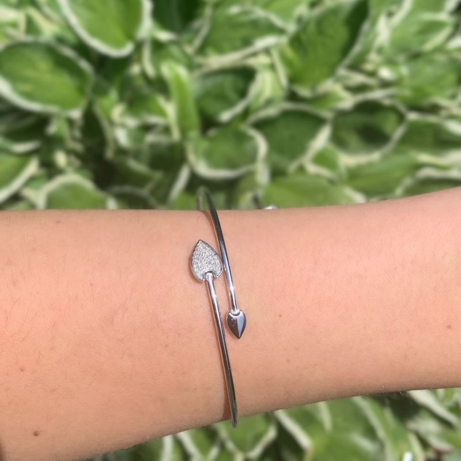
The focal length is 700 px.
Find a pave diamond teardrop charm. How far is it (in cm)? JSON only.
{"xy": [205, 261], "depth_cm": 18.3}
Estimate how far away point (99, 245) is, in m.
0.184
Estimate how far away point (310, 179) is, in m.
0.266
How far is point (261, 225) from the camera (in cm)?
19.4
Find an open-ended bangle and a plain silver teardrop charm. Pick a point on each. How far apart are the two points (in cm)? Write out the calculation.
Open-ended bangle: at (208, 272), depth: about 18.2 cm
Plain silver teardrop charm: at (237, 322), depth: about 18.0 cm
Gap in the image plane: about 1.5 cm
Depth gap = 18.2 - 18.0 = 0.2 cm
Distance = sqrt(gap in the image plane^2 + depth gap^2) = sqrt(1.5^2 + 0.2^2) = 1.5 cm
